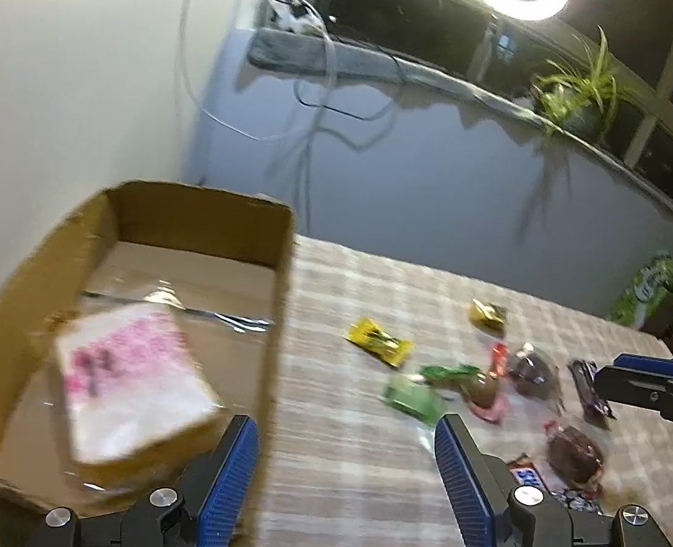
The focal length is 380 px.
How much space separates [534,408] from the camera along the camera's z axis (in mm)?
275

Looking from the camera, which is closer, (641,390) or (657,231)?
(641,390)

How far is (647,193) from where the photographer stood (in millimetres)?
707

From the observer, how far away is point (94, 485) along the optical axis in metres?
0.13

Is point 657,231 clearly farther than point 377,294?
Yes

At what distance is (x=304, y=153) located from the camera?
73.1 cm

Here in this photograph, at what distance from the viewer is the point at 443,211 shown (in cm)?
78.7

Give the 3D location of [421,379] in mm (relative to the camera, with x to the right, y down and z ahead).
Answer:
(63, 77, 267)

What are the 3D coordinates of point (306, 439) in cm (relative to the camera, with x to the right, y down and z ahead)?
(-1.8, 9.7, 20.8)

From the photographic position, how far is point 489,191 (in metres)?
0.76

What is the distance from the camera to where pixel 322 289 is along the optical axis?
327 millimetres

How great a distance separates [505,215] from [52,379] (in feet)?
2.75

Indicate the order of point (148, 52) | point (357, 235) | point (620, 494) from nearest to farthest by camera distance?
point (620, 494) < point (148, 52) < point (357, 235)

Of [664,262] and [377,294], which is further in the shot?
[664,262]

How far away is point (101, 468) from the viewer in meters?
0.13

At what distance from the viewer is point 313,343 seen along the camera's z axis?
0.903ft

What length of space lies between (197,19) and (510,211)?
0.71m

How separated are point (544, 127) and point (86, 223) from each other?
2.550ft

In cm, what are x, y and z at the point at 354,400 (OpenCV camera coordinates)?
(1.2, 8.4, 24.1)

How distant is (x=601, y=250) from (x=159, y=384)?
1.01 metres

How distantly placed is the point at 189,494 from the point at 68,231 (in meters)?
0.24

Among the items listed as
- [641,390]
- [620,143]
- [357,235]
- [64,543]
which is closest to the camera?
[64,543]

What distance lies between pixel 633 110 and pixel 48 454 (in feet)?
6.84
